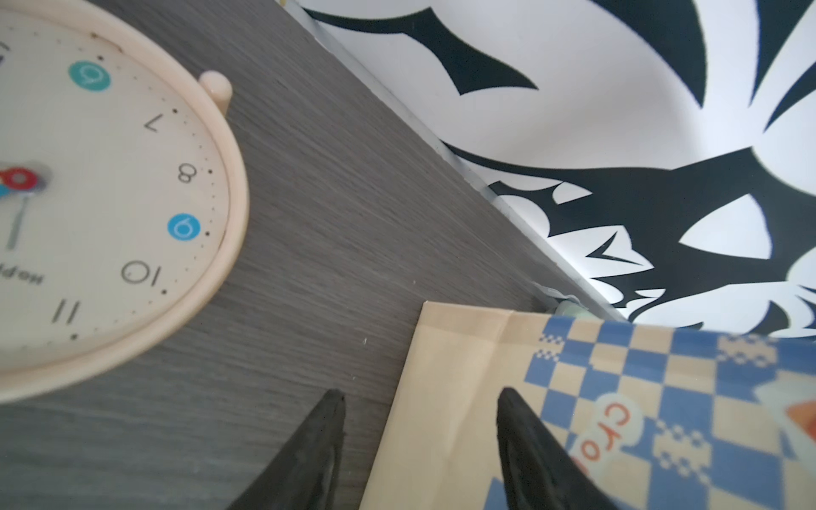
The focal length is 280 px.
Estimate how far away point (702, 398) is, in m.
0.100
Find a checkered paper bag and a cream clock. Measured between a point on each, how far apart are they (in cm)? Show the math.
Checkered paper bag: pixel (681, 413), depth ≈ 10.1 cm
Cream clock: pixel (126, 202), depth ≈ 10.5 cm
Difference across the image ≈ 21.4 cm
Depth difference = 10.5 − 10.1 = 0.4 cm
Total distance = √(difference across the image² + depth difference²) = √(21.4² + 0.4²) = 21.4 cm
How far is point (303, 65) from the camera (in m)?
0.185
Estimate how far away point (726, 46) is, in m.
0.167
